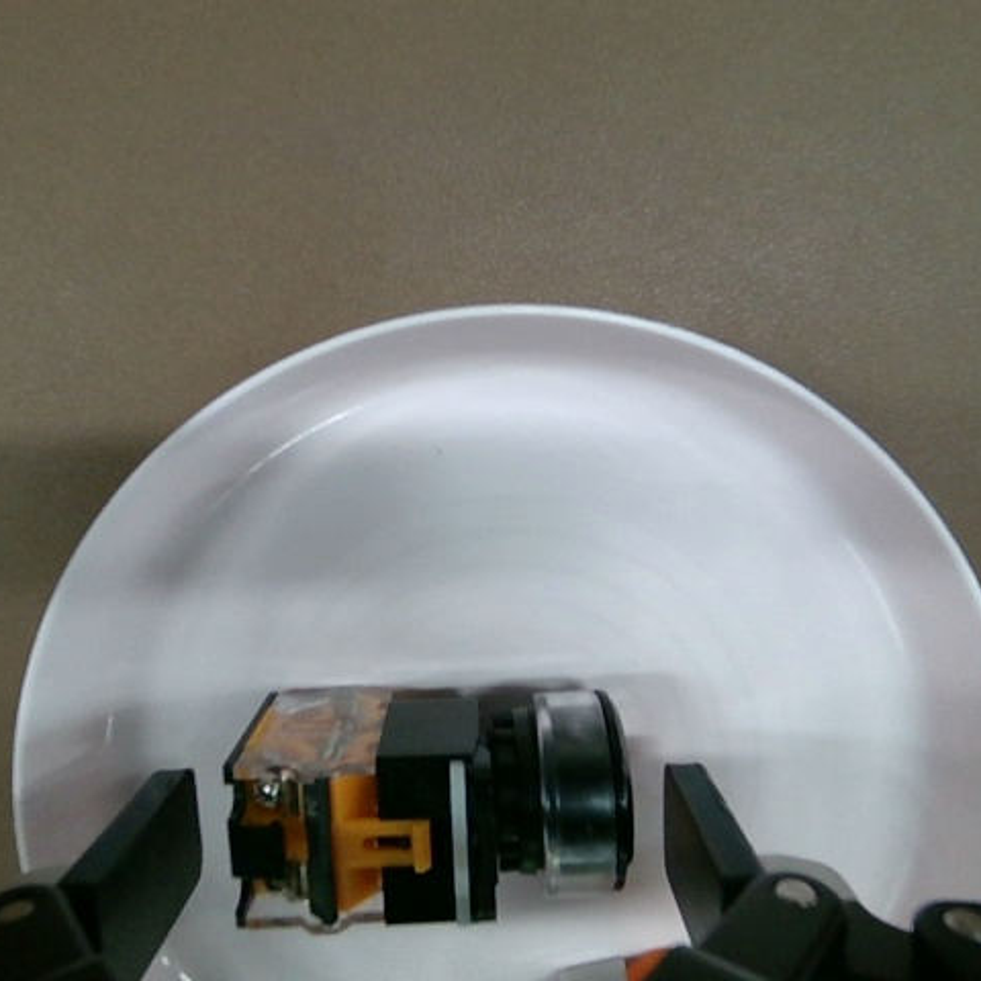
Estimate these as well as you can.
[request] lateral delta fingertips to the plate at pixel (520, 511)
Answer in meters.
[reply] right: 0.018 meters
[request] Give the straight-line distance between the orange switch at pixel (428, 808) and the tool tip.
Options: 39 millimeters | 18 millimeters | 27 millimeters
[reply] 39 millimeters
